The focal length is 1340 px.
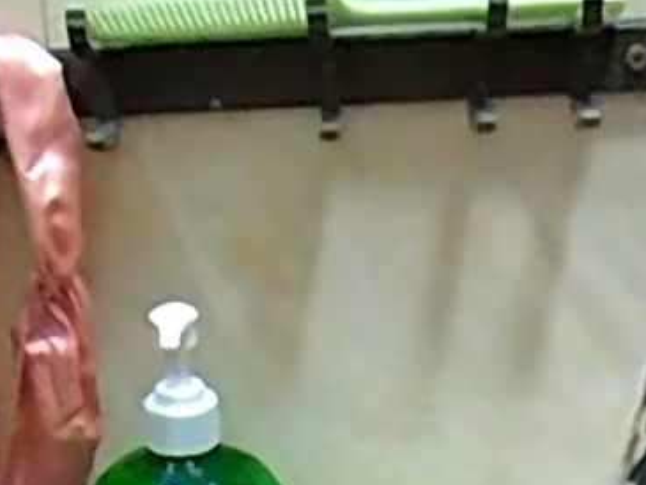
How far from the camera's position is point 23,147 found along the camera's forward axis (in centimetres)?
53.8

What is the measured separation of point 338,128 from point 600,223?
122 mm

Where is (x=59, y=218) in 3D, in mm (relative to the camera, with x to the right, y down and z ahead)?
(-108, -10, 544)

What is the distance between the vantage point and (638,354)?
608mm

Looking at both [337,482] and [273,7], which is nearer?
[273,7]

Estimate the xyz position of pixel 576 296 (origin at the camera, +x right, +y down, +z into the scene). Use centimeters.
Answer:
(11.2, 2.4, 59.8)

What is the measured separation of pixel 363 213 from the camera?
58.0 cm

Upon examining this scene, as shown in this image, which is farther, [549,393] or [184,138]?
[549,393]

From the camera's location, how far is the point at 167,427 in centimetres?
54.5

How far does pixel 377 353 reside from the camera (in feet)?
1.99

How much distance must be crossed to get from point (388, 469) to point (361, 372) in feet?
0.16

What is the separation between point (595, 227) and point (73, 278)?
22.4cm

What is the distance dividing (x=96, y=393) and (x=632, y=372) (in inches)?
9.41

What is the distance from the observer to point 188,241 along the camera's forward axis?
568 mm

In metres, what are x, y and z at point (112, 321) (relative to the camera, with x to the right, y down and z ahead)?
(-0.089, 0.033, 0.565)

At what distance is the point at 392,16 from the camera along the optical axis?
0.55m

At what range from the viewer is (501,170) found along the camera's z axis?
1.885 ft

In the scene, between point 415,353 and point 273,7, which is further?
point 415,353

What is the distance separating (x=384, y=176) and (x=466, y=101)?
0.05 metres

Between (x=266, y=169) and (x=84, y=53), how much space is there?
0.10 meters

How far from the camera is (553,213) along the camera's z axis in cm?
58.2
